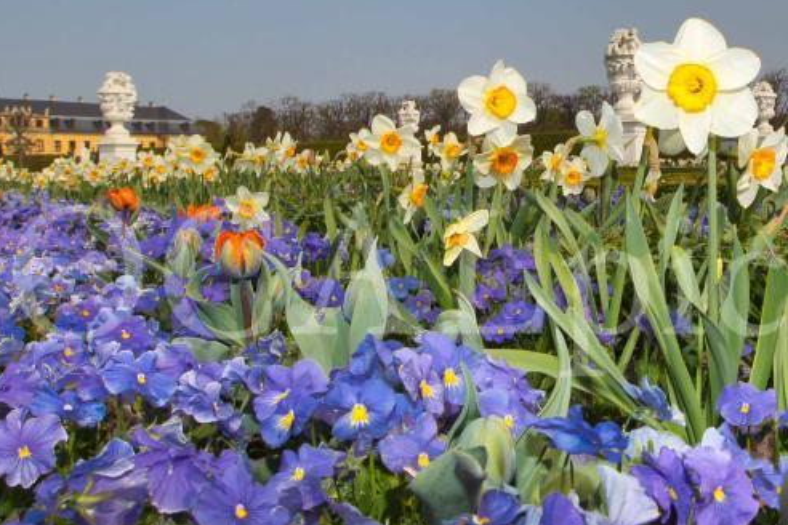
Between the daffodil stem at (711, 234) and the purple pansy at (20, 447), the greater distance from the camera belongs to the daffodil stem.
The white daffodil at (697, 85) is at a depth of 0.812 metres.
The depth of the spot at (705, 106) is 0.814 metres.
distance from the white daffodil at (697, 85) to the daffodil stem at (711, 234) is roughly 0.105 metres
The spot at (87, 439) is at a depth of 0.802 metres.
